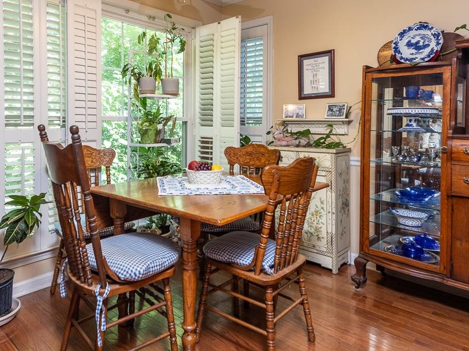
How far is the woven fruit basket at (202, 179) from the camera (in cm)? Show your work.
Edges: (186, 177), (221, 178)
Actual span ≈ 20.3 cm
Span in the image = sqrt((221 - 186)^2 + (178 - 177)^2) = 35 px
Focal length ≈ 360 px
Distance = focal length * actual span / span in the image = 360 * 20.3 / 35 = 208.8 cm
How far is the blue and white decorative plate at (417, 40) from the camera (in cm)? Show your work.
Edges: (392, 42), (443, 42)
Actual span ≈ 35.0 cm
Span in the image = 443 - 392 = 51 px
Distance = focal length * actual span / span in the image = 360 * 35.0 / 51 = 247.1 cm
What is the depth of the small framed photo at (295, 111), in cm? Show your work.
Edges: (282, 111), (305, 111)
Actual span ≈ 21.5 cm
Span in the image = 305 - 282 = 23 px
Distance = focal length * actual span / span in the image = 360 * 21.5 / 23 = 336.5 cm
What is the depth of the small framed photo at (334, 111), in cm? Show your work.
Edges: (325, 110), (347, 110)
Actual span ≈ 19.0 cm
Span in the image = 347 - 325 = 22 px
Distance = focal length * actual span / span in the image = 360 * 19.0 / 22 = 310.9 cm
